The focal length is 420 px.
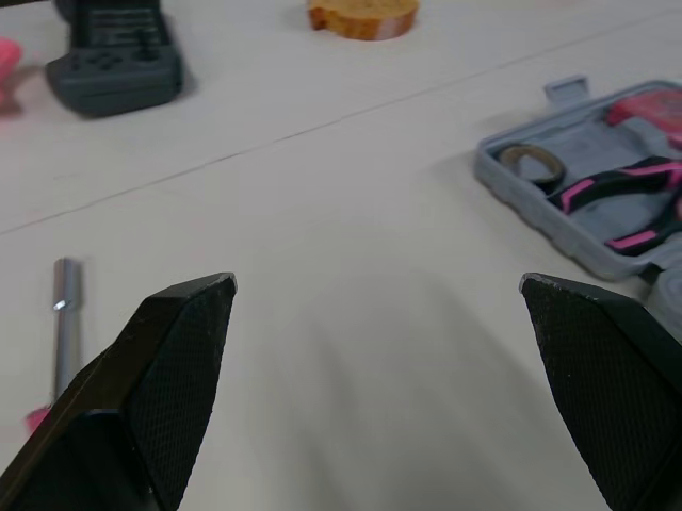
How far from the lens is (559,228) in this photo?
0.229m

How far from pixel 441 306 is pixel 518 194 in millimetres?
91

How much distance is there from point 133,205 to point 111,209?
0.043ft

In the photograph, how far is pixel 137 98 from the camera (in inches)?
12.63

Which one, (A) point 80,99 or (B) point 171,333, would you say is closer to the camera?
(B) point 171,333

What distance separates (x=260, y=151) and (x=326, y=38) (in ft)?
0.671

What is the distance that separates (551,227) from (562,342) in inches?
6.57

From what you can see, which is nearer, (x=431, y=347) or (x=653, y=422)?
(x=653, y=422)

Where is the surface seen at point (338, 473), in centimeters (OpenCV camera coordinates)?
(-0.3, 8.2, 15.6)

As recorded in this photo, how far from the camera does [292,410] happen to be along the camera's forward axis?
0.171 m

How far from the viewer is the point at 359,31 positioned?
42.3 cm

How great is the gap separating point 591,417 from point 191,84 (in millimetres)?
379

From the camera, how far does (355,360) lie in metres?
0.188

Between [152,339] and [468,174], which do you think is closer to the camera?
[152,339]

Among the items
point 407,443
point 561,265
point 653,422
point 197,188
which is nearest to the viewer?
point 653,422

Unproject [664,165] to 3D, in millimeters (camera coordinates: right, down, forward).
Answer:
(197, -55, 260)

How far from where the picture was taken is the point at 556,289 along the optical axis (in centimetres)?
8.9

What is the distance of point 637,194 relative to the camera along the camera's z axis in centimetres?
25.2

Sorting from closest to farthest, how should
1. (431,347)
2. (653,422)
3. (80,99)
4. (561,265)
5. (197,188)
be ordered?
(653,422)
(431,347)
(561,265)
(197,188)
(80,99)

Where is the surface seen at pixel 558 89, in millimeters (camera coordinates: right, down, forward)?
(153, -118, 302)

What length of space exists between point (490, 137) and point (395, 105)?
95 mm

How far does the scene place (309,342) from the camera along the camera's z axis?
0.634ft

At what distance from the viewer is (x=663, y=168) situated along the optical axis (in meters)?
0.257
